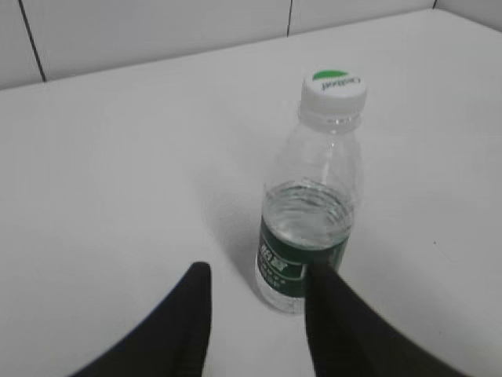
From the lens, the bottle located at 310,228 is about 0.230m away.
In the left-right direction, the bottle is displaced from the claw by 0.032m to the right.
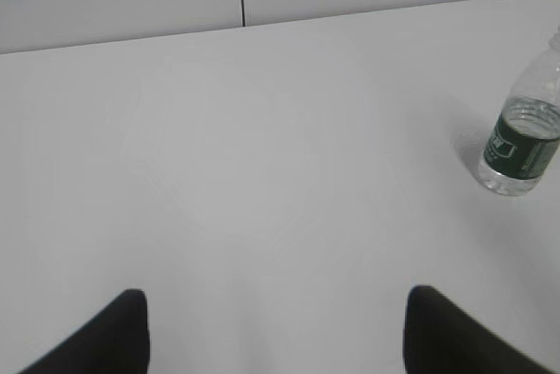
From the lens, the cestbon bottle located at 525,127 is about 0.422m away.
In the left-right direction, the cestbon bottle located at 525,127 is displaced from the claw by 0.227m to the right.
